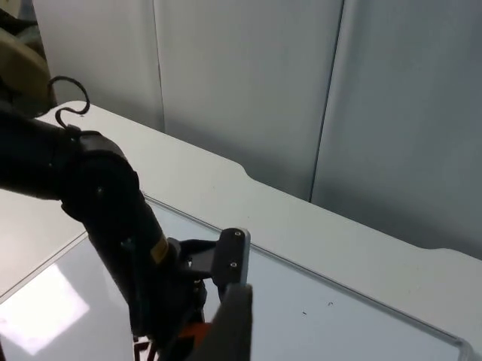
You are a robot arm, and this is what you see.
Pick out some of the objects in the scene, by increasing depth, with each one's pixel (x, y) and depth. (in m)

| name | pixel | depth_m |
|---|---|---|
| whiteboard | [74, 307] | 0.642 |
| grey partition panel | [400, 155] | 0.772 |
| grey partition panel | [245, 82] | 0.872 |
| grey partition panel | [109, 47] | 1.037 |

